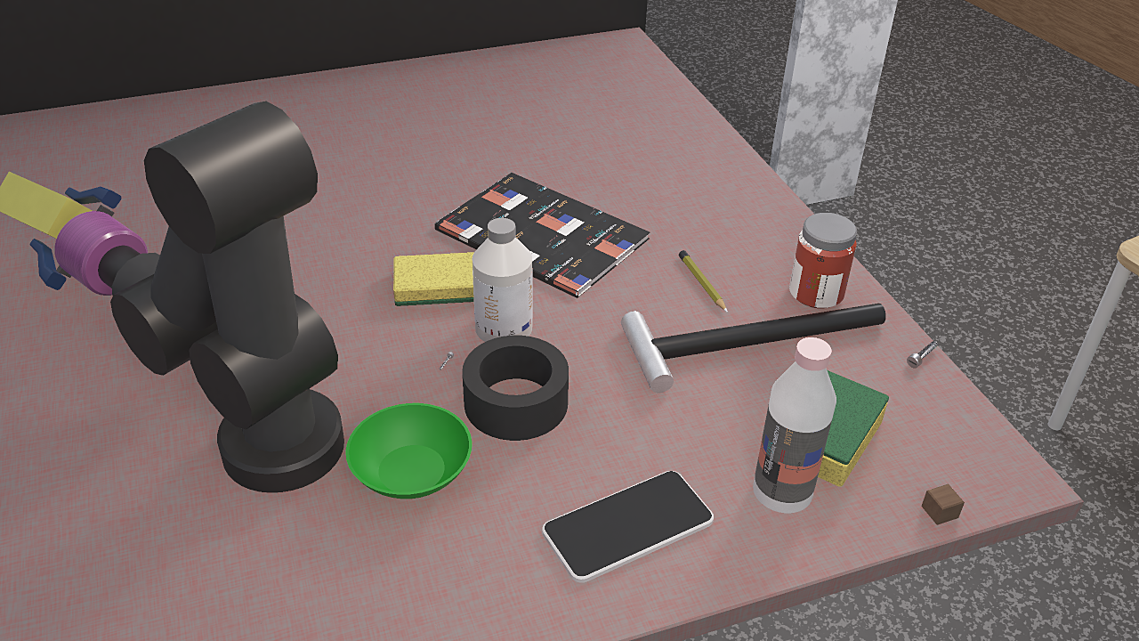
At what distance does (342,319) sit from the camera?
4.108 ft

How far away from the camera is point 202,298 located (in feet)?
3.265

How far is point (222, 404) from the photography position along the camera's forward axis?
39.48 inches

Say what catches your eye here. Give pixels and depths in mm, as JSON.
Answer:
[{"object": "block", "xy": [36, 205], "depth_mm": 1207}, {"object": "book", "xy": [549, 231], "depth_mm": 1378}]

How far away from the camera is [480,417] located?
110.4cm

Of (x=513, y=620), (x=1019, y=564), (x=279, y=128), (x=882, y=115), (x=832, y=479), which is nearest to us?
(x=279, y=128)

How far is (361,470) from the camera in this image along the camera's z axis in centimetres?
104.7

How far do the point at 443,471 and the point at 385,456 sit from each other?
0.206 feet

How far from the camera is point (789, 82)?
2646 mm

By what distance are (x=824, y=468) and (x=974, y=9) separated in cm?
338.0

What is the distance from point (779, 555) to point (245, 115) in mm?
612

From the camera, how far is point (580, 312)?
50.00 inches

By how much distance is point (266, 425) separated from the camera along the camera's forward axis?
101.9 cm

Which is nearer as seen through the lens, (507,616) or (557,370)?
(507,616)

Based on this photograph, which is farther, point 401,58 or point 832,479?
point 401,58

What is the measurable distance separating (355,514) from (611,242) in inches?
20.03

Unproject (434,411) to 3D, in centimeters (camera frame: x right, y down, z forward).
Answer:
(-13.7, 9.3, 109.3)

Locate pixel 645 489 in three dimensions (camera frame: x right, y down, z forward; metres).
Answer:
(0.074, 0.165, 1.050)
